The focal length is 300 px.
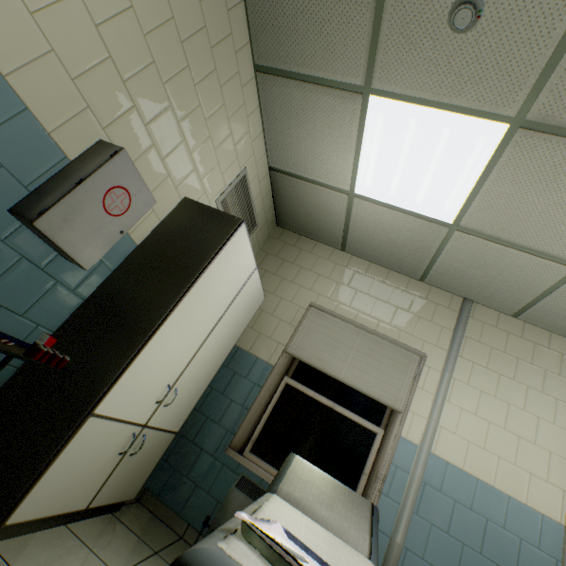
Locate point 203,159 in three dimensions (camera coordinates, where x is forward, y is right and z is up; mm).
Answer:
(2442, -639, 994)

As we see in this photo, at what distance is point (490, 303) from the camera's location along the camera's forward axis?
3291mm

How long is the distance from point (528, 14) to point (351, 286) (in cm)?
260

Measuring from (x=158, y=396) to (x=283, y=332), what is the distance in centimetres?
158

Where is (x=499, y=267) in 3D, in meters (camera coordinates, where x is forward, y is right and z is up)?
(2.85, 2.06, 0.15)

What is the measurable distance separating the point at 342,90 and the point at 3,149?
2.12 meters

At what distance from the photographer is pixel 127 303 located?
193cm

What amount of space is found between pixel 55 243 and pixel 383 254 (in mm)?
3081

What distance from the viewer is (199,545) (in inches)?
29.8

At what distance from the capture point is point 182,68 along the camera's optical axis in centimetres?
195

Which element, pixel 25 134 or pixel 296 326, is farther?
pixel 296 326

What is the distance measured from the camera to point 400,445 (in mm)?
2787

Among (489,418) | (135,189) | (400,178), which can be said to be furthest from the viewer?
(489,418)

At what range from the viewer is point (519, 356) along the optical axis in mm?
3088

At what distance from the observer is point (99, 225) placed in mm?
1663

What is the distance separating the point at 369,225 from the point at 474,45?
1.74 m

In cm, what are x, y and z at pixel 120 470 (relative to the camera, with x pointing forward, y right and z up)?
(209, -110, -127)

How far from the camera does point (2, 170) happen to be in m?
1.36

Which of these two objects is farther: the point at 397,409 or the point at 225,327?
the point at 397,409

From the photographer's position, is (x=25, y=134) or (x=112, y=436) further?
(x=112, y=436)

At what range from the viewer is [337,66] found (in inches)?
85.5

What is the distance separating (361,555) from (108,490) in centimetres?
166

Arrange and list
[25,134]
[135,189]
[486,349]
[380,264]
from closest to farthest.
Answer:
[25,134] < [135,189] < [486,349] < [380,264]
